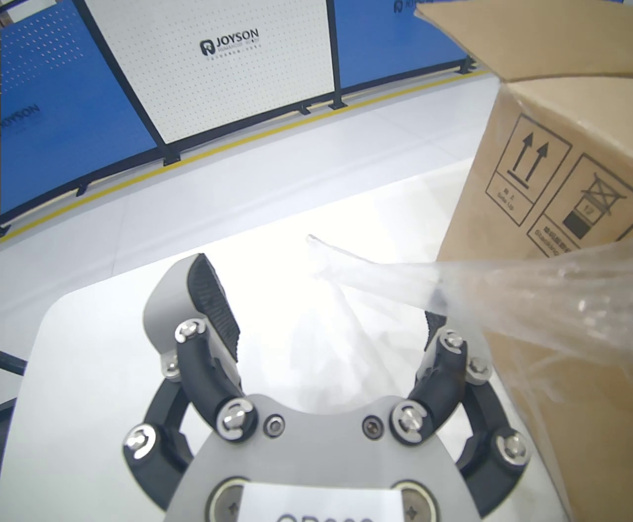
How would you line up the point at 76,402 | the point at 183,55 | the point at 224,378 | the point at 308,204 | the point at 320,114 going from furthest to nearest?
1. the point at 320,114
2. the point at 183,55
3. the point at 308,204
4. the point at 76,402
5. the point at 224,378

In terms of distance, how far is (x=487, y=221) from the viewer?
0.499 ft

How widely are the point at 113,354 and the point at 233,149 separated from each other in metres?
1.944

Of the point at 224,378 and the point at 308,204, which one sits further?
the point at 308,204

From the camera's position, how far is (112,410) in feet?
0.632

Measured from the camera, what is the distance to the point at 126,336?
23.6cm

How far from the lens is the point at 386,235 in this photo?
27.4 centimetres

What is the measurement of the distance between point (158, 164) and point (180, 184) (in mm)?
451

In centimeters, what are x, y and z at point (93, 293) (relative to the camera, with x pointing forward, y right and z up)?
(27.5, -28.1, -4.0)

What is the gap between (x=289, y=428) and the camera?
0.186ft

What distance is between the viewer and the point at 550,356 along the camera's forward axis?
0.122m

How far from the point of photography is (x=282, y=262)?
0.885ft

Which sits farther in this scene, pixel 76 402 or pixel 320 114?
pixel 320 114

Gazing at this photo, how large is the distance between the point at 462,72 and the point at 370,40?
3.667 feet

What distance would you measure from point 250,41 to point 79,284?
185.7 cm

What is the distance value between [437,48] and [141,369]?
9.888ft

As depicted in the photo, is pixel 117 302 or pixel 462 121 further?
pixel 462 121

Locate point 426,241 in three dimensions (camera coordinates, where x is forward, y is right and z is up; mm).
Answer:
(260, 116, 21)

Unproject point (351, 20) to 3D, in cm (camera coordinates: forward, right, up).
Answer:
(167.2, 22.3, 182.4)

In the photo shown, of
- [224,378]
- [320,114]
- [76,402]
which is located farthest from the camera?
[320,114]

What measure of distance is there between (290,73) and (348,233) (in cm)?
209.4

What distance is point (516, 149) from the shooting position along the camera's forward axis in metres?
0.117

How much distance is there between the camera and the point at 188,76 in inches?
60.87
